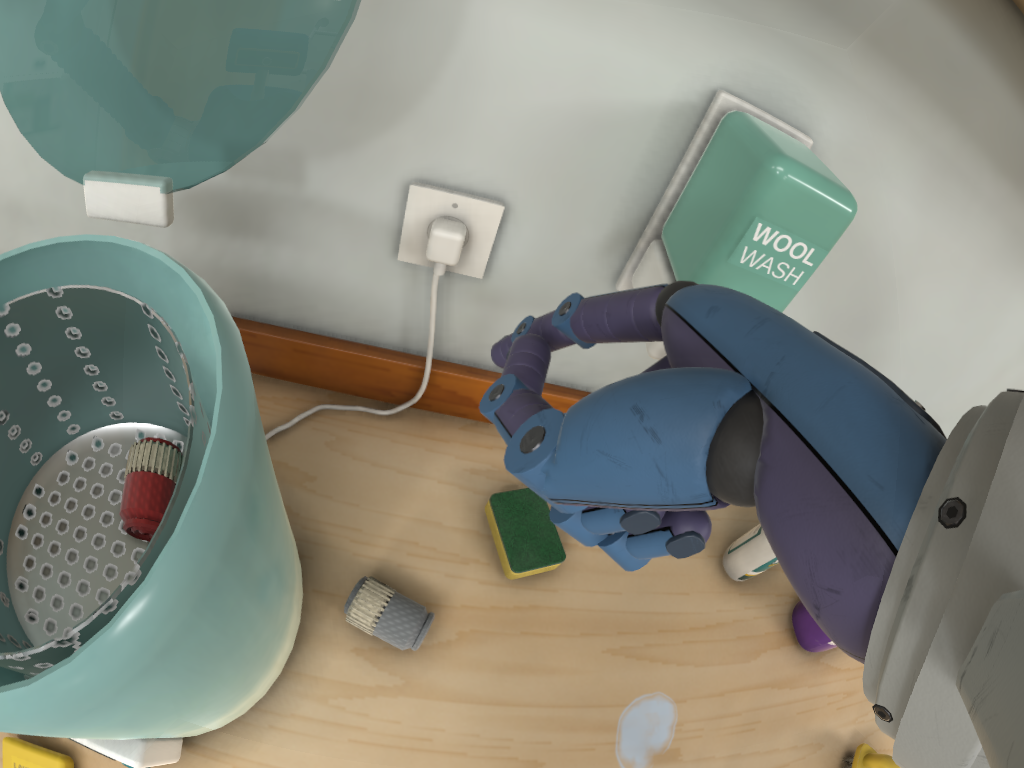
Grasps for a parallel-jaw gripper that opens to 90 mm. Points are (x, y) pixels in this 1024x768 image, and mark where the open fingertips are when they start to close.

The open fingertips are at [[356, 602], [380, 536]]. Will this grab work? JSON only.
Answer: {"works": false, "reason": "finger_hits_object"}

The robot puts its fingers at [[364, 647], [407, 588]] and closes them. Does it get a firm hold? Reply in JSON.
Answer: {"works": true}

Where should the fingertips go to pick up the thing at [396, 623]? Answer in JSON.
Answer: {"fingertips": [[370, 647], [404, 589]]}

